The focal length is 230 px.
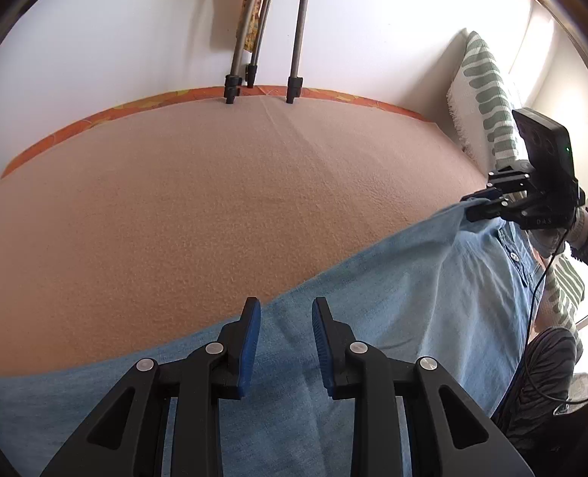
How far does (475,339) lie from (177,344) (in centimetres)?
24.5

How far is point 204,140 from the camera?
25.3 centimetres

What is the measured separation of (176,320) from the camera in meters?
0.136

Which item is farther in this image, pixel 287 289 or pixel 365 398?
pixel 287 289

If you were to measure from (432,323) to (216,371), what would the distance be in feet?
0.542

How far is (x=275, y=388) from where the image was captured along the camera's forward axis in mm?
109

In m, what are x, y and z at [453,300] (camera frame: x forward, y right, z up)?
(0.172, 0.147, -0.055)

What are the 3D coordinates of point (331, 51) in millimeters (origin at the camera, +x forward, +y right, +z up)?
(393, 89, 421)

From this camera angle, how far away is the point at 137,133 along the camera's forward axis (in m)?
0.243

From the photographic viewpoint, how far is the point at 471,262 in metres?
0.204

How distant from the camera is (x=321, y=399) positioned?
0.358ft

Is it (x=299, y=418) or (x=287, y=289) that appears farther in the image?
(x=287, y=289)

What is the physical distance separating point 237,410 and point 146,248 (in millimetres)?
138

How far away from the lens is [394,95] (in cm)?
56.0

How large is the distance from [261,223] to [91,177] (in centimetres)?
21.7

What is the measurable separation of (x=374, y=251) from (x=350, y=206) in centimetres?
7.2

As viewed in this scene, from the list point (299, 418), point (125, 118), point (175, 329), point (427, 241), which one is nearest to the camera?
point (299, 418)

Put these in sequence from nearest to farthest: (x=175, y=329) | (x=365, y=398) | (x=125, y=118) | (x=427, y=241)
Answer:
(x=365, y=398) < (x=175, y=329) < (x=427, y=241) < (x=125, y=118)

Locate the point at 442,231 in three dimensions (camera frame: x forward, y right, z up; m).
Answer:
(0.210, 0.157, 0.009)

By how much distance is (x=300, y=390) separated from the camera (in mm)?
110

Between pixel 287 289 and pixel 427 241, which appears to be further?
pixel 427 241

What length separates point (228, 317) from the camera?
145mm

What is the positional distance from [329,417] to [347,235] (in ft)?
0.503
